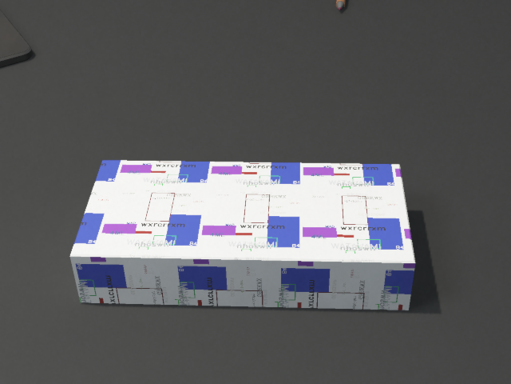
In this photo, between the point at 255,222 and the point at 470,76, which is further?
the point at 470,76

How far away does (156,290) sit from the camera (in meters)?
0.423

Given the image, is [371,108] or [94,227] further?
[371,108]

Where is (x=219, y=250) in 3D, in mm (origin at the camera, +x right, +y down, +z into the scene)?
(-19, 30, 412)

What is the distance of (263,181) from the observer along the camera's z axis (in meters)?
0.457

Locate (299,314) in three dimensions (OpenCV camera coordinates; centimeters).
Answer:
(2.3, 6.5, 42.4)

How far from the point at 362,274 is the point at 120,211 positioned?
0.450 ft

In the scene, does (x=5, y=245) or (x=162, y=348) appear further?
(x=5, y=245)

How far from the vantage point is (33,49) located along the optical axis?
2.181 feet

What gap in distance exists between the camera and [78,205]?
50.0 cm

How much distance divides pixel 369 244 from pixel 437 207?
0.097 m

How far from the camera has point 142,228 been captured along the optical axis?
1.398 ft

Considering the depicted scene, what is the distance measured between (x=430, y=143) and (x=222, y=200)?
177mm

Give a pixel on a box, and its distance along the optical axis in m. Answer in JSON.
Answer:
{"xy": [246, 235], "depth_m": 0.420}

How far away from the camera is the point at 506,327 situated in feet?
1.358

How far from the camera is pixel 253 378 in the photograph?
391mm

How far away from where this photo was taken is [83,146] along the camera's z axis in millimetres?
551

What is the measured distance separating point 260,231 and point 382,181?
8.2cm
